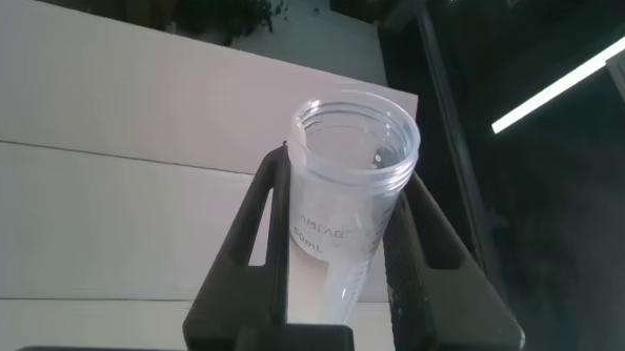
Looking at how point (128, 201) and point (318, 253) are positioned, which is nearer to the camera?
point (318, 253)

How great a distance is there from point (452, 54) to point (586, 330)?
8.521ft

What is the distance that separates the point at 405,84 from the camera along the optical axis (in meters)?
3.660

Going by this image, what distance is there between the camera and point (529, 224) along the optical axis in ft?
8.859

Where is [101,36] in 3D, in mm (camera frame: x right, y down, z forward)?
(-625, -413, 987)

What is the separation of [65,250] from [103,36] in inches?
24.46

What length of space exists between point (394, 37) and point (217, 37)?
206.7 centimetres

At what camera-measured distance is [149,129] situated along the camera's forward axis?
3.334 feet

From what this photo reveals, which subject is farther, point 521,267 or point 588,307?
point 521,267

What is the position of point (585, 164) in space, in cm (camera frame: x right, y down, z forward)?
(191.7, -7.7, 241.8)

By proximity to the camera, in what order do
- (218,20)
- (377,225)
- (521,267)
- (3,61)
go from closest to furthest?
(377,225), (3,61), (521,267), (218,20)

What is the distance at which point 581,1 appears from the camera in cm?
251.0

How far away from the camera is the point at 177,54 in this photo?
1.058 metres

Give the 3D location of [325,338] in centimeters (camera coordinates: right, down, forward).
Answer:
(0.2, 3.0, 6.2)

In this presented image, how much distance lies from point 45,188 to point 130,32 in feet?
1.685

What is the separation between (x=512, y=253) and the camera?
2786 millimetres

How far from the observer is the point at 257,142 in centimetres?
114.8

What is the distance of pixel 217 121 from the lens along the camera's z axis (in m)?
1.097

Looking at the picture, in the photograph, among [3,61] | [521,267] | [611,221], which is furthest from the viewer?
[521,267]

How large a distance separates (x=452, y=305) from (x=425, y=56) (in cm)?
379.0

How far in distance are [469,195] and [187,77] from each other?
8.409 ft

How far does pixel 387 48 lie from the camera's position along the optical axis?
3.960 m

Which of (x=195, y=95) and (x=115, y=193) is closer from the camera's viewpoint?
(x=115, y=193)
